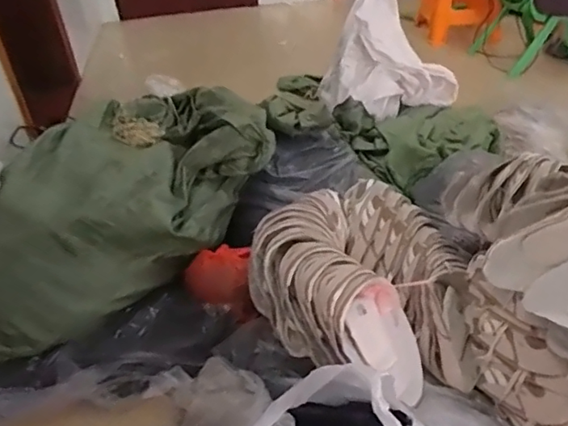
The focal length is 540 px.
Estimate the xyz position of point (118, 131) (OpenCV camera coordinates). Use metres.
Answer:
(-0.433, -0.217, 1.465)

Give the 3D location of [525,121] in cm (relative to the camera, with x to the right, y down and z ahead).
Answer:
(88.3, -33.2, 191.5)

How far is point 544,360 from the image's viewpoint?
0.824 meters

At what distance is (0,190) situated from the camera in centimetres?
128.3

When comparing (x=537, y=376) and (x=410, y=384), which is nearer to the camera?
(x=537, y=376)

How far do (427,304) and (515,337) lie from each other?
0.569ft

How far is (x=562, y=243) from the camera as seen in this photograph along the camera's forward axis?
842mm

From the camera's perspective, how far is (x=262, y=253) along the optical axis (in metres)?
1.041

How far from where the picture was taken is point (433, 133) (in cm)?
183.1

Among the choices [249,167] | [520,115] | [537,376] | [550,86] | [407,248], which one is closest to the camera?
[537,376]

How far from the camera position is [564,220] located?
2.697 ft

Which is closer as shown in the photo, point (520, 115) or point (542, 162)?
point (542, 162)

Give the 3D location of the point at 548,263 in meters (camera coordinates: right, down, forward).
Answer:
(0.435, 0.083, 0.862)

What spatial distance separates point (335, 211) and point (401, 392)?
46.3 centimetres

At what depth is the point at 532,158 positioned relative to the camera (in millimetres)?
1031

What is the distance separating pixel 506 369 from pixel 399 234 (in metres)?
0.335

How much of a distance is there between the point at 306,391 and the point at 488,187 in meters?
0.581

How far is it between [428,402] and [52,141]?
106.3 centimetres

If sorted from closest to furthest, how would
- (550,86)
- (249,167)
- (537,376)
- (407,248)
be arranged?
(537,376) < (407,248) < (249,167) < (550,86)

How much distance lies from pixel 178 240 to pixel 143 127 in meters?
0.316

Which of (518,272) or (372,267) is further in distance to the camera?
(372,267)

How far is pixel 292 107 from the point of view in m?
1.650

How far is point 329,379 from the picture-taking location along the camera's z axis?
76.5cm
